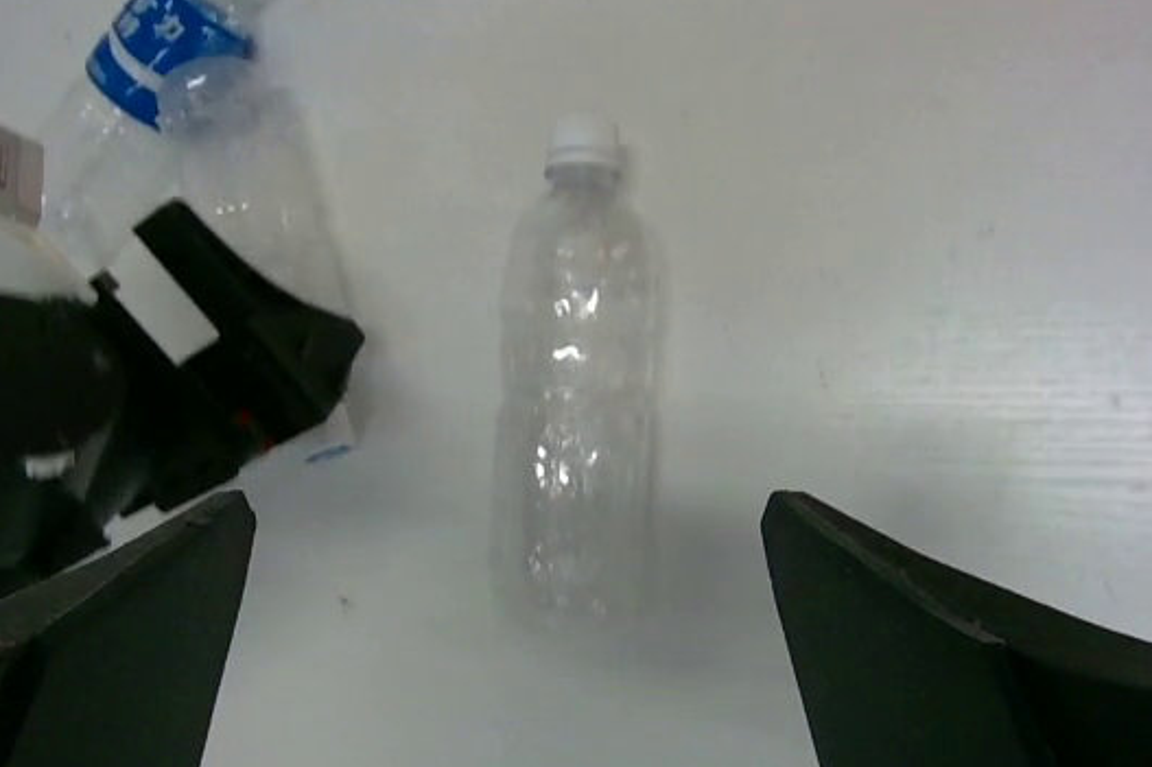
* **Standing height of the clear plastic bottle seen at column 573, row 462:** 2.4 cm
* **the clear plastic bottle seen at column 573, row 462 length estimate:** 22.6 cm
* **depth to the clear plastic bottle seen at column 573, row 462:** 39.1 cm
